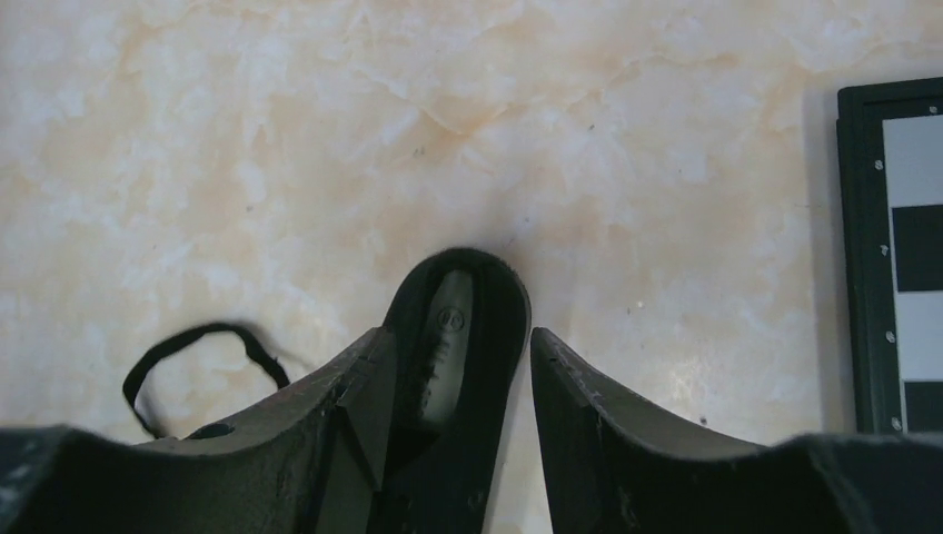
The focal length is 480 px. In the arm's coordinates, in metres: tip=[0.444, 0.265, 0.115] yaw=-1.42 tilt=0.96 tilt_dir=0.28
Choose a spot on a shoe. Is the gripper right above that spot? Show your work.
Shoe: at (459, 308)
Spot straight below the gripper: (478, 330)
Gap right in the picture ≈ -0.008 m
Gap up in the picture ≈ 0.008 m
Picture right, in the arm's axes = (cos(yaw), sin(yaw)) = (cos(-1.42), sin(-1.42)) = (0.150, -0.989)
Picture up, in the arm's axes = (-sin(yaw), cos(yaw)) = (0.989, 0.150)
Move = gap right × picture right + gap up × picture up = -0.008 × (0.150, -0.989) + 0.008 × (0.989, 0.150) = (0.007, 0.009) m
Target = tip + move = (0.444, 0.265) + (0.007, 0.009) = (0.451, 0.274) m
Length of the move = √(0.007² + 0.009²) = 0.011 m
Lined up (within 0.02 m)? 0.011 < 0.02, so yes
